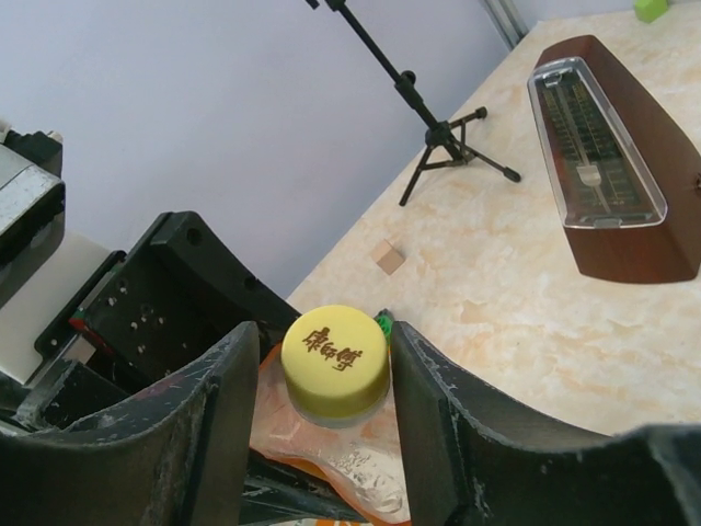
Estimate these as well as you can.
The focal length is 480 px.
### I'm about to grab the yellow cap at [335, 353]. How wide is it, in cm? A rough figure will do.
Approx. 3 centimeters

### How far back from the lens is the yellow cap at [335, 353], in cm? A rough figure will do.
Approx. 13 centimeters

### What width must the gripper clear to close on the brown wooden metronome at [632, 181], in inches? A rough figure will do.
Approx. 4 inches

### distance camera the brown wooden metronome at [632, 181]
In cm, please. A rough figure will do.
Approx. 34 centimeters

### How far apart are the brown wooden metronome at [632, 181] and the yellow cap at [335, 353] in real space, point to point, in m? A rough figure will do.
Approx. 0.31 meters

